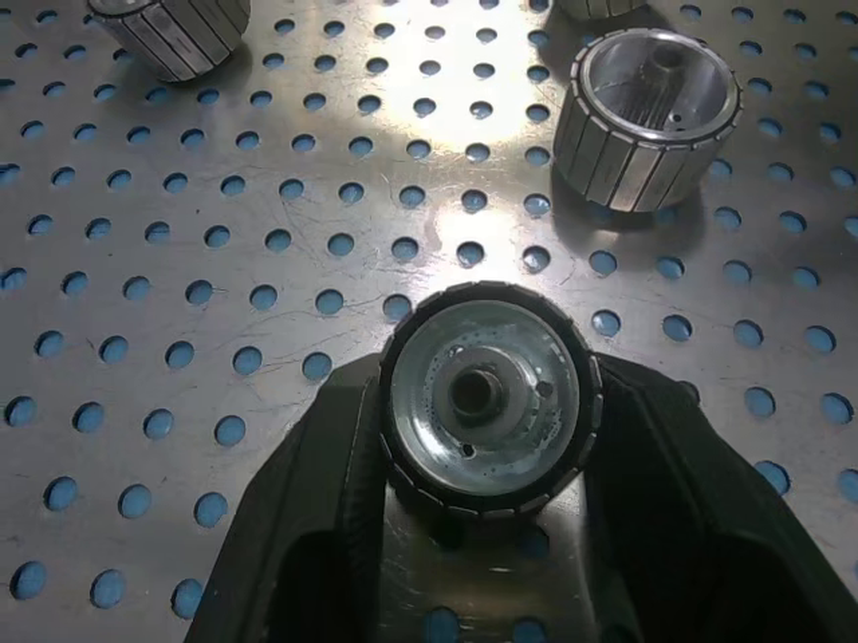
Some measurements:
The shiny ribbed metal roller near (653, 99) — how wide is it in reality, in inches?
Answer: 1.3 in
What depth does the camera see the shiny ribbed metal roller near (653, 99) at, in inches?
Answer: 4.7 in
